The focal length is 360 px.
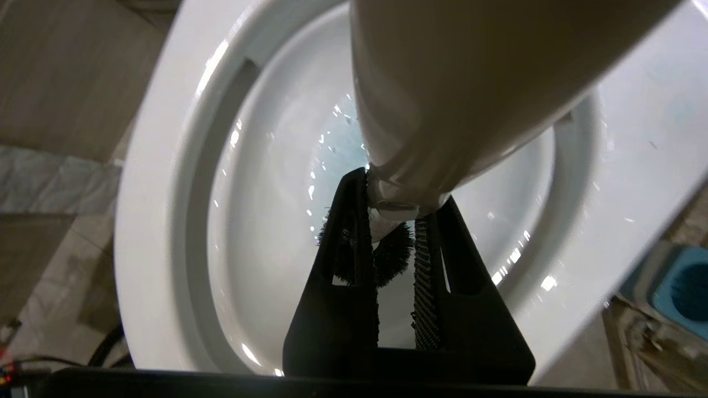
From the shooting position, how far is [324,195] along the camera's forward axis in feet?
1.25

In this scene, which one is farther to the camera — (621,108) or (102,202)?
(102,202)

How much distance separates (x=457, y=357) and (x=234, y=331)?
0.980ft

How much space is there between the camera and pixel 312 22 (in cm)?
31.4

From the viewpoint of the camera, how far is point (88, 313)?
698 millimetres

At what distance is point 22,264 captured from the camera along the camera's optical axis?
25.46 inches

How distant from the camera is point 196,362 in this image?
26.2 centimetres

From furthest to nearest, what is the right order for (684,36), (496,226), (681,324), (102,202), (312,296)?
1. (102,202)
2. (681,324)
3. (496,226)
4. (684,36)
5. (312,296)

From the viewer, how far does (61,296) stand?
70.2 centimetres

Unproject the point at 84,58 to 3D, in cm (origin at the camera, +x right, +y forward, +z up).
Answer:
(-41.5, 54.0, 21.8)

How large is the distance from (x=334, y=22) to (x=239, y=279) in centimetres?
25.1

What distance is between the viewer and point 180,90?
0.26 metres

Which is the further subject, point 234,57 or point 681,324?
point 681,324

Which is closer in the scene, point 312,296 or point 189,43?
point 312,296

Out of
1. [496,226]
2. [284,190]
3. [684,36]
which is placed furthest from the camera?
[284,190]

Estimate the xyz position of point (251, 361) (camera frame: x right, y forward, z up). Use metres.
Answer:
(-0.094, 0.321, -0.146)

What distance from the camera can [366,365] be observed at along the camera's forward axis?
68 millimetres

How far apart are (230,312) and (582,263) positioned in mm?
290

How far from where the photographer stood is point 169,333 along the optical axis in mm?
258

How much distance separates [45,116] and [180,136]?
1.454ft

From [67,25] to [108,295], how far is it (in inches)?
19.16

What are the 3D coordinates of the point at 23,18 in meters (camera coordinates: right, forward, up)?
(-0.417, 0.444, 0.229)

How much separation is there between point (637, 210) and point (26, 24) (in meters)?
0.69
